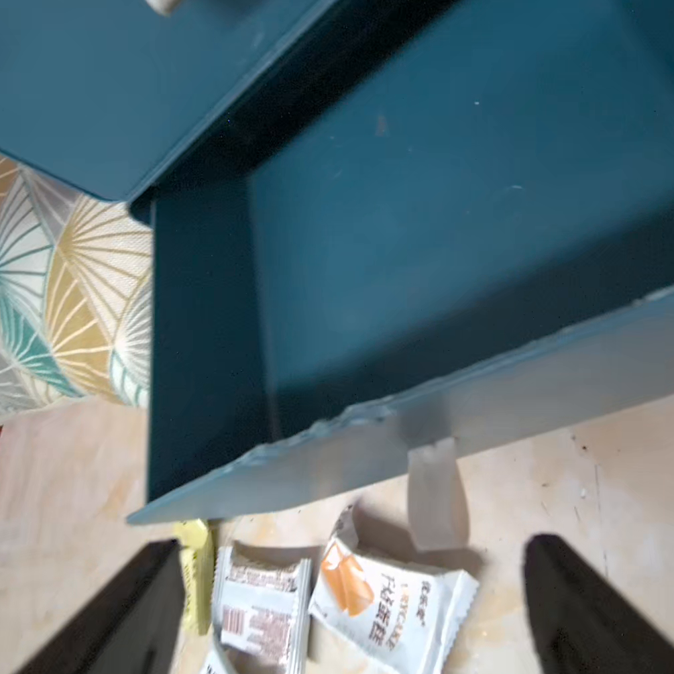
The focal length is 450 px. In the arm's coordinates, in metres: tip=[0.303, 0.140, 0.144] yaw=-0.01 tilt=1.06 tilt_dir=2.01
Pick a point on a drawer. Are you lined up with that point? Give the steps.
Drawer: pixel (581, 200)
Where the gripper would land if lowered vertically: (542, 564)
Error right in the image: about 0.054 m
Error up in the image: about 0.100 m
Image right, in the arm's axes = (cos(yaw), sin(yaw)) = (cos(-0.01), sin(-0.01)) = (1.000, -0.010)
Image up, in the arm's axes = (-sin(yaw), cos(yaw)) = (0.010, 1.000)
Move = error right * image right + error up * image up = 0.054 * (1.000, -0.010) + 0.100 * (0.010, 1.000) = (0.055, 0.099) m
Goal = tip + move = (0.303, 0.140) + (0.055, 0.099) = (0.358, 0.239) m
Length of the move = sqrt(0.055^2 + 0.099^2) = 0.113 m
Lined up (within 0.02 m)? 0.113 >= 0.02, so no
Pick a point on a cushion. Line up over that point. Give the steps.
Cushion: pixel (41, 272)
Where the gripper would land if lowered vertically: (542, 564)
Error right in the image: about -0.239 m
Error up in the image: about 0.149 m
Image right, in the arm's axes = (cos(yaw), sin(yaw)) = (cos(-0.01), sin(-0.01)) = (1.000, -0.010)
Image up, in the arm's axes = (-sin(yaw), cos(yaw)) = (0.010, 1.000)
Move = error right * image right + error up * image up = -0.239 * (1.000, -0.010) + 0.149 * (0.010, 1.000) = (-0.238, 0.151) m
Goal = tip + move = (0.303, 0.140) + (-0.238, 0.151) = (0.065, 0.291) m
Length of the move = sqrt((-0.238)^2 + 0.151^2) = 0.282 m
Lined up before the move (within 0.02 m)? 0.282 >= 0.02, so no
